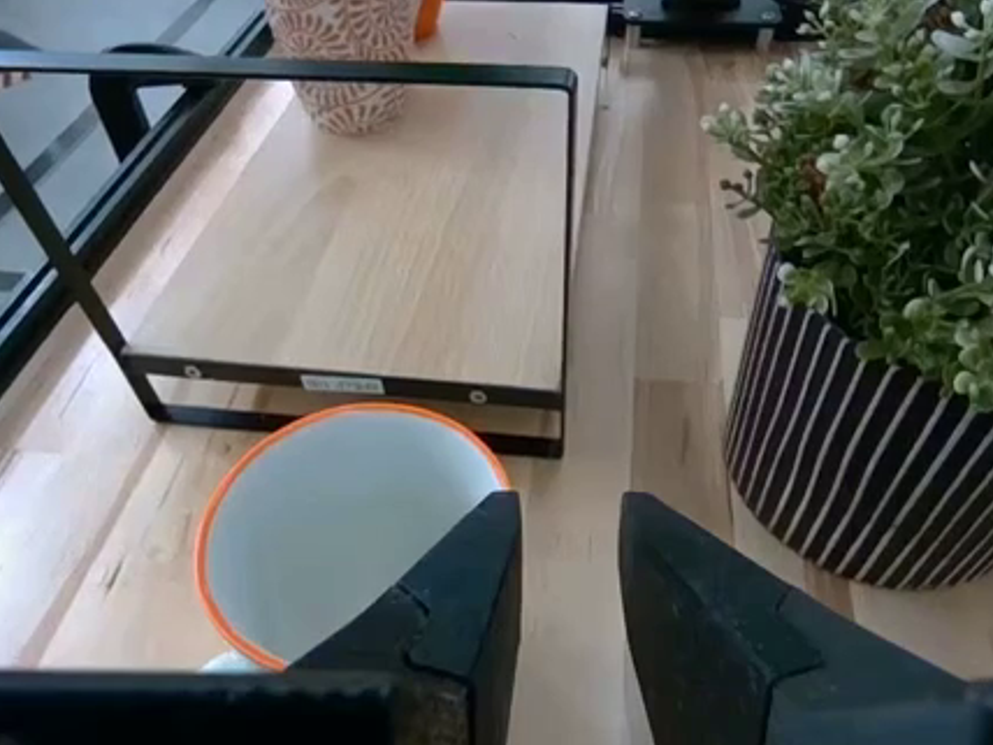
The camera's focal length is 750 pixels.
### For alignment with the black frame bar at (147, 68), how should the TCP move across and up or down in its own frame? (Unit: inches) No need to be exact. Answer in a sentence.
The sideways and vertical offset from the gripper's axis to the black frame bar at (147, 68) is 5 inches to the left and 3 inches up.

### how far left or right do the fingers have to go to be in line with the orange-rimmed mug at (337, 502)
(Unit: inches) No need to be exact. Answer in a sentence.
The sideways correction needed to align the end effector with the orange-rimmed mug at (337, 502) is 3 inches to the left.

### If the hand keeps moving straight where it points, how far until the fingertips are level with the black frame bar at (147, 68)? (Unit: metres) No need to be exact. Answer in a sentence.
The approach-axis offset between the TCP and the black frame bar at (147, 68) is 0.16 metres.

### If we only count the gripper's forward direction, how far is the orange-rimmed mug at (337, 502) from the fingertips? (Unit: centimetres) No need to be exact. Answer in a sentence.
Depth-wise, along the approach, the orange-rimmed mug at (337, 502) lies in front of the fingers by 12 centimetres.

